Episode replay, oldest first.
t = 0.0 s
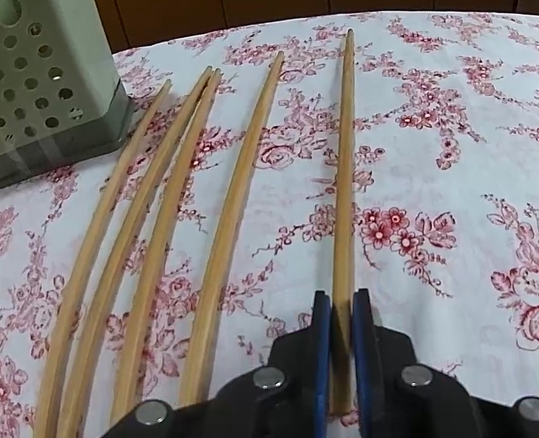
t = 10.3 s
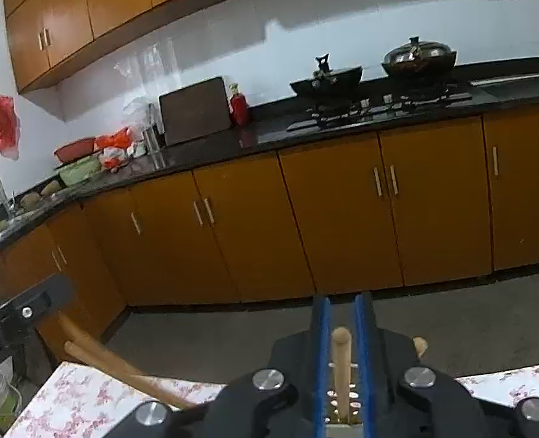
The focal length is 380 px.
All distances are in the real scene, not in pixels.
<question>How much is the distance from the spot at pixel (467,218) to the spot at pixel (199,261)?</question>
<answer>About 118 centimeters apart.</answer>
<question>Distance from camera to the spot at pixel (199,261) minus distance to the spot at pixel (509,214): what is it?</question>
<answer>I'd say 51 centimeters.</answer>
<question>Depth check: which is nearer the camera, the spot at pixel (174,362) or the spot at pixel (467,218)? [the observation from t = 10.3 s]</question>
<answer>The spot at pixel (467,218) is closest.</answer>
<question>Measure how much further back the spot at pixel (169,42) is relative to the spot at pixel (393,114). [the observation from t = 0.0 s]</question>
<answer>The gap is 11 centimeters.</answer>
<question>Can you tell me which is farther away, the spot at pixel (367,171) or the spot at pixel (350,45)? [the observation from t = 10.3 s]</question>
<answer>Probably the spot at pixel (350,45).</answer>
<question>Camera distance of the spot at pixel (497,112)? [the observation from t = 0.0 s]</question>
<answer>Looks like 19 centimeters.</answer>
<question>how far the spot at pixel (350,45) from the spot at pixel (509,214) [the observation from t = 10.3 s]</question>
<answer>Close to 108 centimeters.</answer>
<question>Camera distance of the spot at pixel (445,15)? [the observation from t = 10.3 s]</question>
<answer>146 centimeters.</answer>
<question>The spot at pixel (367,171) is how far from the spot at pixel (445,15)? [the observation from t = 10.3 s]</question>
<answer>That's roughly 92 centimeters.</answer>
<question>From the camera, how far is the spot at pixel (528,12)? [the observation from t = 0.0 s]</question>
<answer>116 centimeters or so.</answer>
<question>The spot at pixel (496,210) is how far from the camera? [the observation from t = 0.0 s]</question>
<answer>About 14 centimeters from the camera.</answer>
